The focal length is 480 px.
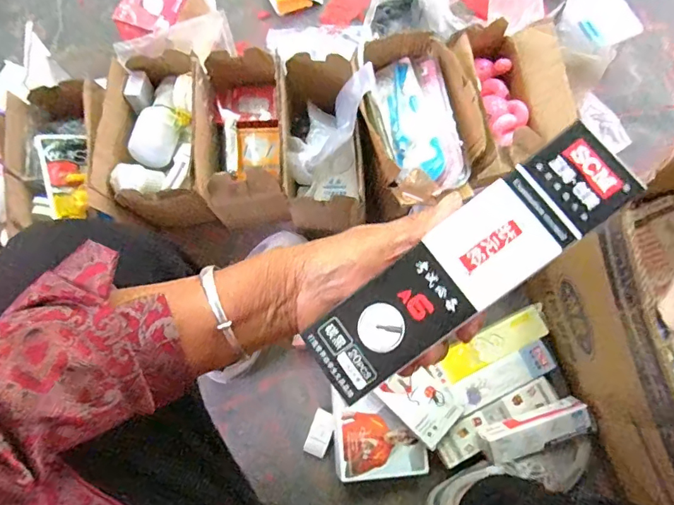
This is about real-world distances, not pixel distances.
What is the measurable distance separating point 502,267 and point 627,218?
33.1 cm

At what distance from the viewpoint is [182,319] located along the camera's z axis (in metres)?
0.27

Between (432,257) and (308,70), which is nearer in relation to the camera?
(432,257)

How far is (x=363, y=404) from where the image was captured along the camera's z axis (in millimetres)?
646

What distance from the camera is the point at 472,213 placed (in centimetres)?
23.9

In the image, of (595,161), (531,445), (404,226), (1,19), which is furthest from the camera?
(1,19)

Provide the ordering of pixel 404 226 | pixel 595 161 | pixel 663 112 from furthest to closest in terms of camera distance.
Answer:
pixel 663 112
pixel 404 226
pixel 595 161

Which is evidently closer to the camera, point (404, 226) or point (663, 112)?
point (404, 226)

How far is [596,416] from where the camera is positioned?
2.034 ft

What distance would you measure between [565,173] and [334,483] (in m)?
0.60

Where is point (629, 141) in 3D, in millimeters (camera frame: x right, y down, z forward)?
(481, -183, 782)

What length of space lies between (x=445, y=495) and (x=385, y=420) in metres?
0.12

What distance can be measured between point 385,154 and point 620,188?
40.0 cm

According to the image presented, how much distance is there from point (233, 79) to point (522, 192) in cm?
55.7

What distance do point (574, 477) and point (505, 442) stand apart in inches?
5.14

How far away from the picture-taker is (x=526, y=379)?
676 mm

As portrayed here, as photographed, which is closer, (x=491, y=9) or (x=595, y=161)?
(x=595, y=161)

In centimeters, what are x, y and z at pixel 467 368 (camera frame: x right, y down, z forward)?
(18.7, 16.7, 68.3)

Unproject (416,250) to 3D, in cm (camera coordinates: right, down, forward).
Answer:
(4.1, -0.1, 24.4)

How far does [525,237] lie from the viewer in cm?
23.3

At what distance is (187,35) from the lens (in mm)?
811

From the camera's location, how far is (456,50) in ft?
2.13

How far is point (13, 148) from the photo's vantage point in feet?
2.08
